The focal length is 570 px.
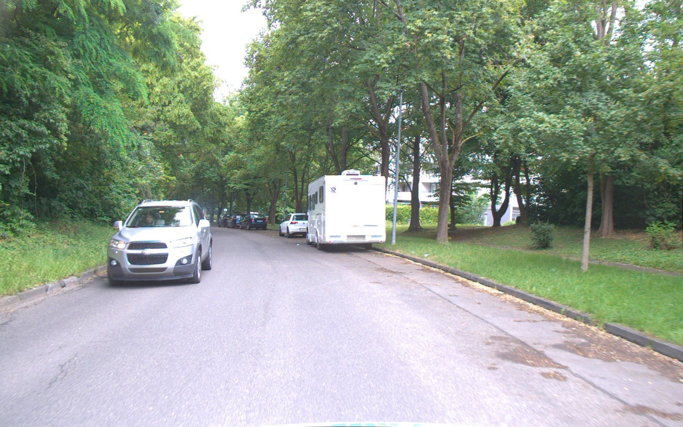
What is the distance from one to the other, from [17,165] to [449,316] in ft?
32.5

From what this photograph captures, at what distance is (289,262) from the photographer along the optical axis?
1736cm

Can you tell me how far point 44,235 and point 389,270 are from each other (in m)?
9.29

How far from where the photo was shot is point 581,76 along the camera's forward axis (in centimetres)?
1224

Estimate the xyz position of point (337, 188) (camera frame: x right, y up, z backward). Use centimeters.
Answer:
(-37, 76, -2125)

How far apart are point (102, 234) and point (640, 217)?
21692 millimetres

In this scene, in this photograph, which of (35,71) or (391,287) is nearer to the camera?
(391,287)

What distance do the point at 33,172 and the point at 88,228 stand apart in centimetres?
414

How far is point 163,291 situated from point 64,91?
5753 millimetres

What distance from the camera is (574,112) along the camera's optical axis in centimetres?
1195

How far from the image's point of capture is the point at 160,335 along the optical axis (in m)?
7.25

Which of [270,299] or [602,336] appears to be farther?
[270,299]

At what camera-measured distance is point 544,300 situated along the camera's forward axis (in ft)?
31.2

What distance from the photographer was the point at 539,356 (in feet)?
20.5

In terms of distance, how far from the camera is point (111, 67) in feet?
50.7

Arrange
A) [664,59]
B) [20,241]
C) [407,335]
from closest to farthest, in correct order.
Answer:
[407,335] < [664,59] < [20,241]

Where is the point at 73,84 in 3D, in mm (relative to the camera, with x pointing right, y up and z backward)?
(-7157, 3142, -15044)

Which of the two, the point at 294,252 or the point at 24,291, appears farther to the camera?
the point at 294,252

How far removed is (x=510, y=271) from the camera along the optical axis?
12.7m

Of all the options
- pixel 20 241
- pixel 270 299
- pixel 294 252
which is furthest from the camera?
pixel 294 252

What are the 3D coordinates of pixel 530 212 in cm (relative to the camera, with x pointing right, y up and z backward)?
(1250, -14, -3920)

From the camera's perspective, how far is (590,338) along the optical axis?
714 centimetres

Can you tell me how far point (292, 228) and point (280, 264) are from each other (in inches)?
714
